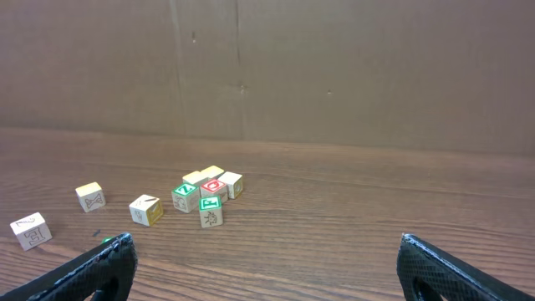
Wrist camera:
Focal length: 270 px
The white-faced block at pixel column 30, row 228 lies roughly 39.1cm from the fingertips.
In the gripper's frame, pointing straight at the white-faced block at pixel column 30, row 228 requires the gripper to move down.
